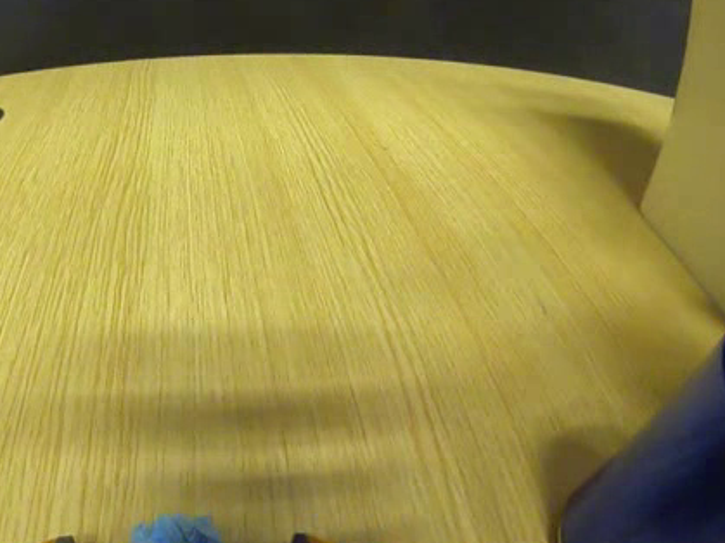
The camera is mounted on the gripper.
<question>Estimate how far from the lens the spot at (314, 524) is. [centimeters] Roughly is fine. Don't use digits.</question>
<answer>Sixteen centimetres.</answer>
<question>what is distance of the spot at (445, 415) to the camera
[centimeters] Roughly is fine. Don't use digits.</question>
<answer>Twenty-one centimetres.</answer>
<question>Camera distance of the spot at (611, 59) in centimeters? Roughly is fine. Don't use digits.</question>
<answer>Fifty-seven centimetres.</answer>
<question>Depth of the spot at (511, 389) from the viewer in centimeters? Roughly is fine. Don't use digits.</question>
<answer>Twenty-two centimetres.</answer>
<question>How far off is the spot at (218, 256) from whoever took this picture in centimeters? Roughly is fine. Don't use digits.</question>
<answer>Twenty-six centimetres.</answer>
